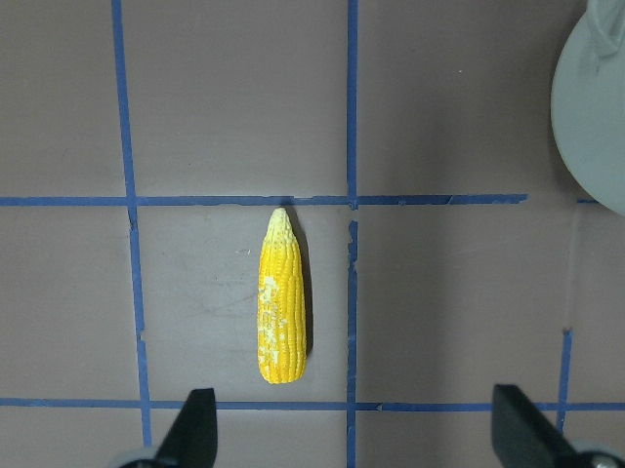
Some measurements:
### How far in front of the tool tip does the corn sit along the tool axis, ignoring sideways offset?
Roughly 293 mm

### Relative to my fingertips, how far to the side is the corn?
48 mm left

